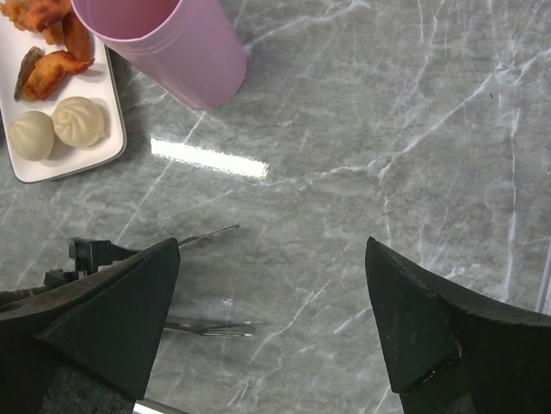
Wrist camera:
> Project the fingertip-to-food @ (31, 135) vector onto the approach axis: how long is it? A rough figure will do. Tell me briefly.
219 millimeters forward.
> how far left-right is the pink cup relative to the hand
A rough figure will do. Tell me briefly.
Around 78 millimeters left.
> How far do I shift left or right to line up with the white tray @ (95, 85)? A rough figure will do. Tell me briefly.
Looks like 230 millimeters left.
